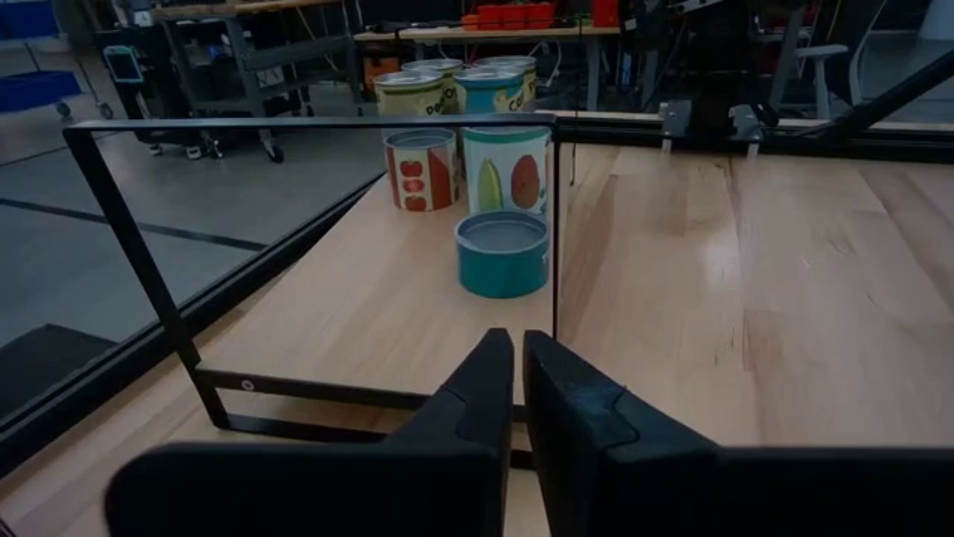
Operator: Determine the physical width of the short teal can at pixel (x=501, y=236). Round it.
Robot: Somewhere near 6 centimetres.
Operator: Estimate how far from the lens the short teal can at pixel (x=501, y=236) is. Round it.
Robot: The camera is 32 centimetres from the short teal can at pixel (x=501, y=236).
